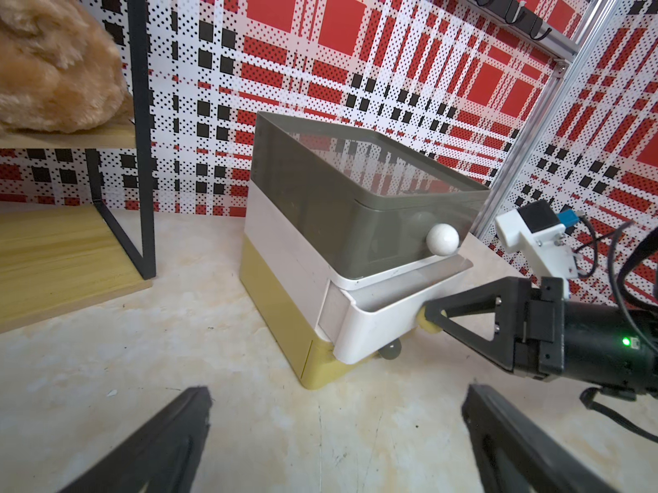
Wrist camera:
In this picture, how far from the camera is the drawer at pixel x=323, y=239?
About 235mm
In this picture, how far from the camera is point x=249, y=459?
About 238mm
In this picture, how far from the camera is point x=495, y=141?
About 709mm
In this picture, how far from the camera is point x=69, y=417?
About 230mm
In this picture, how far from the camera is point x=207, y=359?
About 299mm
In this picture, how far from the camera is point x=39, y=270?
About 319mm
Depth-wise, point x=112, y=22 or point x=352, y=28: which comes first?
Point x=112, y=22
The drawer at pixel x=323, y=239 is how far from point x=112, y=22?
About 410mm
